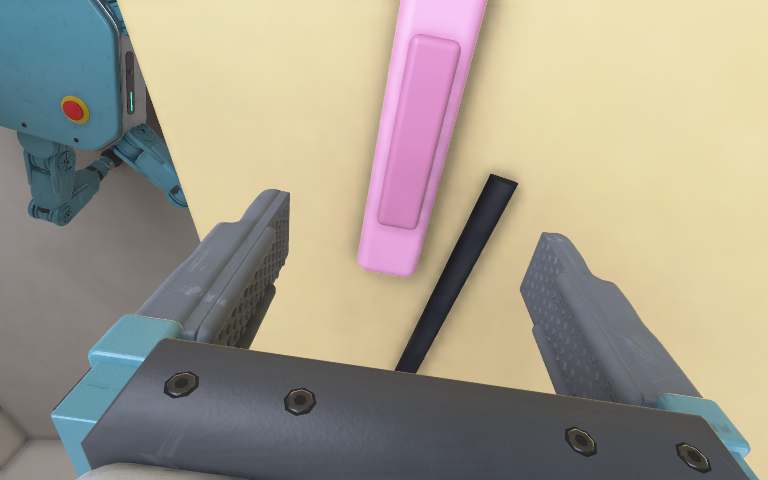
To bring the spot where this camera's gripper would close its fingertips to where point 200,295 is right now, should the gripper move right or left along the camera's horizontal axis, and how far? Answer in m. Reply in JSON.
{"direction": "left", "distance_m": 0.052}

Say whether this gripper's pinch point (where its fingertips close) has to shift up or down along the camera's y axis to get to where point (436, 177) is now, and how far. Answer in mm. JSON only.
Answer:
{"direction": "up", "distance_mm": 32}

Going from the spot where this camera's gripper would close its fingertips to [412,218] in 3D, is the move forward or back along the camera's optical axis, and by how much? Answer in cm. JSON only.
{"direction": "forward", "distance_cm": 4.5}

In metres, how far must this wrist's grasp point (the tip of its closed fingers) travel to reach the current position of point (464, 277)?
0.085

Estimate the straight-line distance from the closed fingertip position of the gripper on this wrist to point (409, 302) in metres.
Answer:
0.104

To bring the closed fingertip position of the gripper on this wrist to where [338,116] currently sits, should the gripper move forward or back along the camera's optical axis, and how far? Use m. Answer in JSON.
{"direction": "forward", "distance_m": 0.040}

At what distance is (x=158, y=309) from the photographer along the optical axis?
8.4cm

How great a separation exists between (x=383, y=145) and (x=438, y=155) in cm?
2.7

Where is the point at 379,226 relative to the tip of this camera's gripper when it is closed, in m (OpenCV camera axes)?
(-0.013, -0.008, 0.054)

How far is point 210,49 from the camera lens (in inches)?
7.13

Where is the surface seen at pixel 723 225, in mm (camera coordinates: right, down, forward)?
(184, -8, 212)

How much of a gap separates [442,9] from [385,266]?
0.415ft

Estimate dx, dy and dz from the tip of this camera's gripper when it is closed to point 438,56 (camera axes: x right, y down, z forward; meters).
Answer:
(0.012, -0.076, 0.007)

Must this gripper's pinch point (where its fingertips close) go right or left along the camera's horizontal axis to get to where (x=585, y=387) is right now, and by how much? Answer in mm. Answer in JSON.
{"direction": "right", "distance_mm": 43}

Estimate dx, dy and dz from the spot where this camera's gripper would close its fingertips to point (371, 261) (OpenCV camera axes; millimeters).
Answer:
(-17, 11, 65)

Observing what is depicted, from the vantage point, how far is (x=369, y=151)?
20.1 centimetres

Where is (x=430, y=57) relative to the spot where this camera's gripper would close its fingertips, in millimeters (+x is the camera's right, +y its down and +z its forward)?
(9, -76, 8)

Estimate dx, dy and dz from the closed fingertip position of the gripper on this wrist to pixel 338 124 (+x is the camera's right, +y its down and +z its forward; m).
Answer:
(-0.033, -0.059, 0.042)

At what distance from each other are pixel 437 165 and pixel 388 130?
0.029 m

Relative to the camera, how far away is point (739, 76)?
0.576ft
